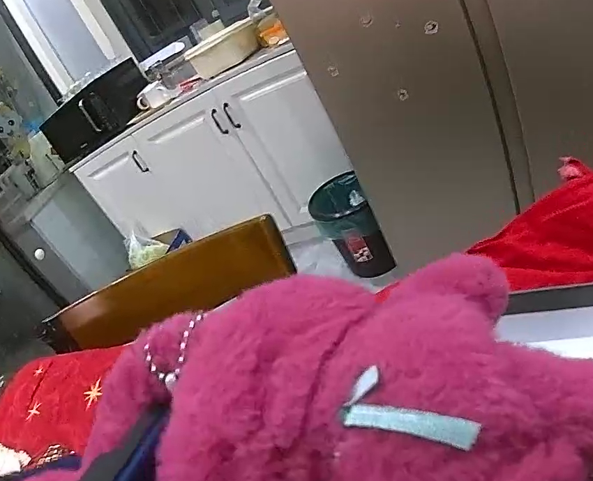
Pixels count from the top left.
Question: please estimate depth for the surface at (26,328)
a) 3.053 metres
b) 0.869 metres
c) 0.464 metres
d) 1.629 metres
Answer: d

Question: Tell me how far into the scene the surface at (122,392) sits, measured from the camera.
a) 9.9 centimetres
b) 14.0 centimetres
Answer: a

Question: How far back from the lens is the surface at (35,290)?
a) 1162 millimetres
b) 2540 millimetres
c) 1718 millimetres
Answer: c

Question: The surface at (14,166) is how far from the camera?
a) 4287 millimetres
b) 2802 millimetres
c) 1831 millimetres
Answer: c

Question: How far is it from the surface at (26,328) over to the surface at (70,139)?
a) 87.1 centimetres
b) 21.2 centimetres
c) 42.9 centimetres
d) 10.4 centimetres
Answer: a

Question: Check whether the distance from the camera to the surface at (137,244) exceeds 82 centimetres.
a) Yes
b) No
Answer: a

